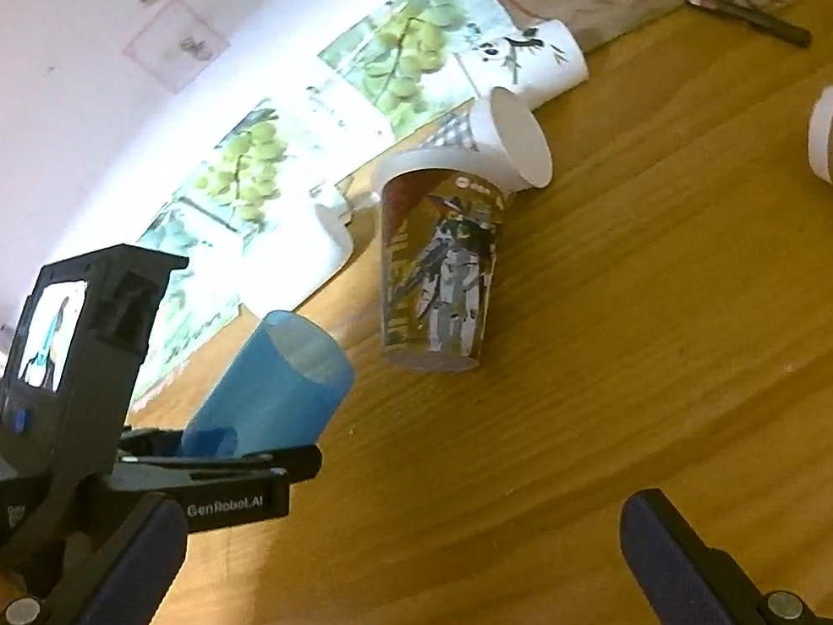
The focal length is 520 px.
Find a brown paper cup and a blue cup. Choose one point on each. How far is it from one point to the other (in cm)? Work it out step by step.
Brown paper cup: at (441, 211), depth: about 27.8 cm
Blue cup: at (287, 382), depth: about 25.8 cm
Offset across the image: about 12.1 cm
Depth offset = 27.8 - 25.8 = 2.0 cm
Total distance = sqrt(offset across the image^2 + depth offset^2) = sqrt(12.1^2 + 2.0^2) = 12.3 cm
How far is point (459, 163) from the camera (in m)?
0.28
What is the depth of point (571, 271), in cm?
29.4
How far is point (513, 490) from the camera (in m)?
0.26
